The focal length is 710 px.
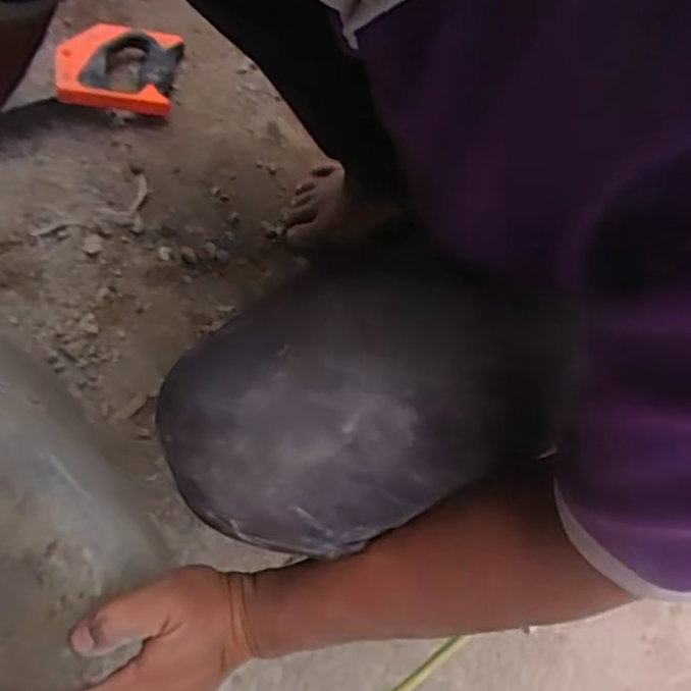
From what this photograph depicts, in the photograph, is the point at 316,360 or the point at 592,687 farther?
the point at 592,687

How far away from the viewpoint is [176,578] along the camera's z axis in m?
0.412

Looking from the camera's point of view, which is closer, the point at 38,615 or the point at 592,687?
the point at 38,615

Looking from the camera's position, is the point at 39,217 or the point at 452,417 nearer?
the point at 452,417

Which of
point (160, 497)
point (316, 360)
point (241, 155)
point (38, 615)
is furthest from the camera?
point (241, 155)

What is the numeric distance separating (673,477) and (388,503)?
16.6 centimetres

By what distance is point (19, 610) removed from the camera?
1.344ft

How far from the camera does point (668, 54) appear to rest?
18.4 centimetres

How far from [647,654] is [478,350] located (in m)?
0.525

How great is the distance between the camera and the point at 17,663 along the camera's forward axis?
15.67 inches

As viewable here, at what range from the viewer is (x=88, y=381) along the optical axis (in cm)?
68.2

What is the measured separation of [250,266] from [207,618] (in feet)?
1.438

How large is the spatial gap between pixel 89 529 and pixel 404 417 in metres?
0.210

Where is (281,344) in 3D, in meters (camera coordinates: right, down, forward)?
(-0.033, 0.000, 0.368)

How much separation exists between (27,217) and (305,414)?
49.1 centimetres

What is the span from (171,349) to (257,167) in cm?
23.6

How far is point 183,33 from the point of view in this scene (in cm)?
83.6

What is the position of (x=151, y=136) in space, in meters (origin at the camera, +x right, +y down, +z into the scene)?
(-0.214, -0.230, 0.785)

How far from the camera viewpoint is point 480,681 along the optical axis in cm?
69.5

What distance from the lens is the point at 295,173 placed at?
0.815 m

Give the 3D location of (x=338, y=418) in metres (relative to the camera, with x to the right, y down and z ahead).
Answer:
(-0.003, 0.036, 0.356)

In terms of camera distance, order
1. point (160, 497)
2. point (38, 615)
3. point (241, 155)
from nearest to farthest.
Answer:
1. point (38, 615)
2. point (160, 497)
3. point (241, 155)

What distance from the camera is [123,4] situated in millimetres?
830
